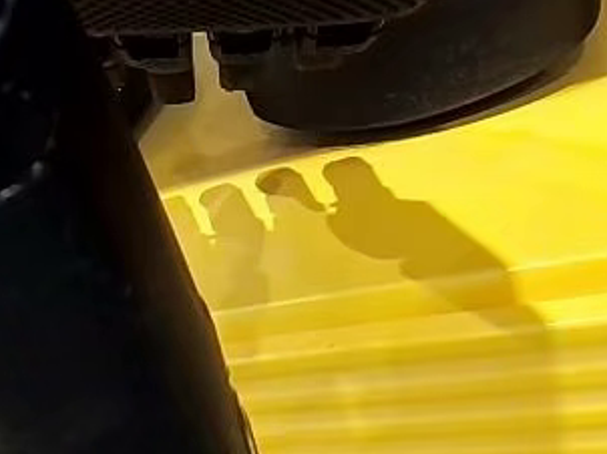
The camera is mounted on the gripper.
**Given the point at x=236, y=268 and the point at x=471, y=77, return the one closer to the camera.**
point at x=236, y=268

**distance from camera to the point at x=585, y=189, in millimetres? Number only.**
170

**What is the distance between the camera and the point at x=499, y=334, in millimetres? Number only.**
137

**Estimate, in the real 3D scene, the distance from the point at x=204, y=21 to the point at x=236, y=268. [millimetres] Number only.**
107

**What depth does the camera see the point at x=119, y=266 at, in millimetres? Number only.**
60

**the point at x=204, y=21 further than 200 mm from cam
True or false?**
False

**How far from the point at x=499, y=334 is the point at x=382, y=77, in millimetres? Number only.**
103

